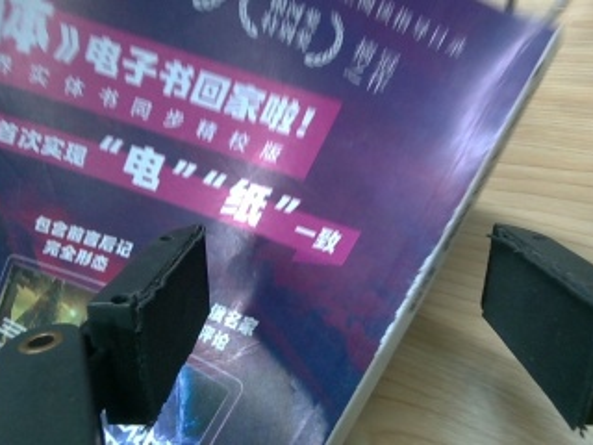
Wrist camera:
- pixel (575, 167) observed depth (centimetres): 15.1
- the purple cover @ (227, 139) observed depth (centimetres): 12.2
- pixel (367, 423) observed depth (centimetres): 12.5
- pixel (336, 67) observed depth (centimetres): 11.8
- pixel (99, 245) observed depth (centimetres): 12.6
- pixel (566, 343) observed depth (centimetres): 6.9
